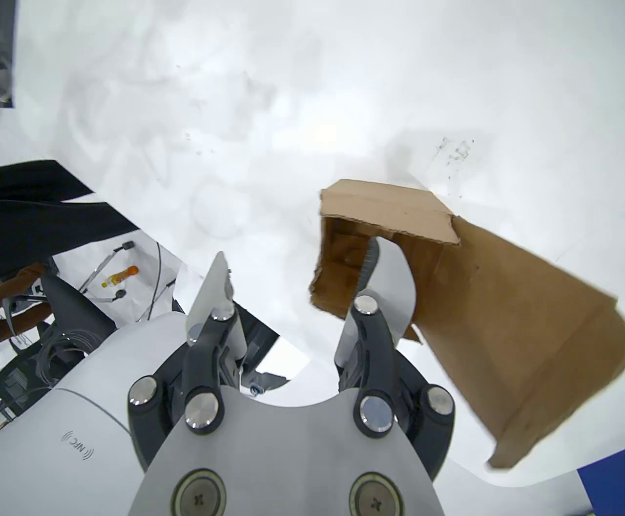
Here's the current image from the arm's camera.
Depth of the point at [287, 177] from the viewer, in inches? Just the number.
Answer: 9
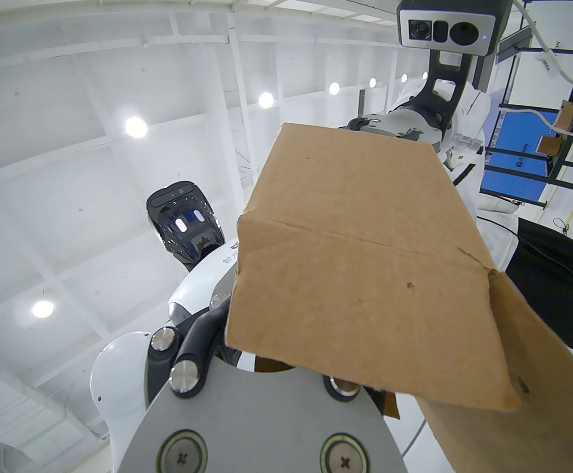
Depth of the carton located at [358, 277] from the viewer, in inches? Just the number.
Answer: 2
